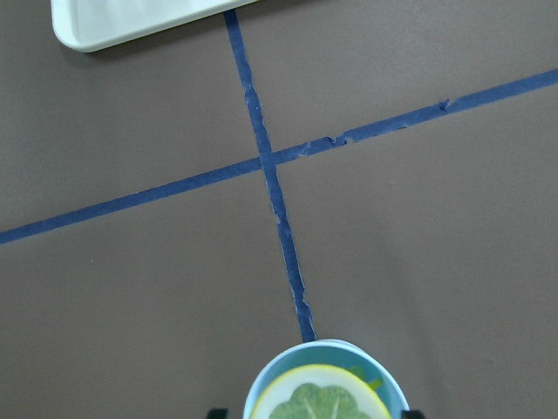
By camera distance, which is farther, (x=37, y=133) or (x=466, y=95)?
(x=37, y=133)

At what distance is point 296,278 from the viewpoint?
27.9 cm

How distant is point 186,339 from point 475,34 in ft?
0.976

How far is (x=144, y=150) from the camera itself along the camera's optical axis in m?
0.318

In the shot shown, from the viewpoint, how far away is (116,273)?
1.001 feet

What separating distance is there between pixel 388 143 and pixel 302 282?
0.373 feet

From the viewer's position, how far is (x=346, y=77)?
297 millimetres

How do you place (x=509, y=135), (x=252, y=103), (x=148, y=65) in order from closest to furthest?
1. (x=509, y=135)
2. (x=252, y=103)
3. (x=148, y=65)

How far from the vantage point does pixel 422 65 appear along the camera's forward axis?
0.287m

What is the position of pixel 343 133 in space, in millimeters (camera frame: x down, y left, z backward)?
(-54, -45, -290)

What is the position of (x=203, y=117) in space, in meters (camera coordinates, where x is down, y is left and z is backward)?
(-0.070, 0.059, -0.313)

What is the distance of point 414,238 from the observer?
26.9 cm

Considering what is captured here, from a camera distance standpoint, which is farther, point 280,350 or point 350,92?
point 350,92

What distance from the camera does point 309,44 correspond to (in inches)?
12.07

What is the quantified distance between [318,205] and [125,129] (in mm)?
168

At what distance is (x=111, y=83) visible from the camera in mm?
334

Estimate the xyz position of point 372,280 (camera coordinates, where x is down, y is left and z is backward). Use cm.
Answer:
(4.8, -6.2, -27.0)

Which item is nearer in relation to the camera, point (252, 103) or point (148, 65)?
point (252, 103)

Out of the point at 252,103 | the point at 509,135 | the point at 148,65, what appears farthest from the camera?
the point at 148,65

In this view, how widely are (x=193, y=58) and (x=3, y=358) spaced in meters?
0.278

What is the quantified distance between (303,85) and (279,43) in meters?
0.041

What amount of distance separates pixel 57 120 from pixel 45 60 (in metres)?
0.058

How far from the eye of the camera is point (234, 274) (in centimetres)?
28.8
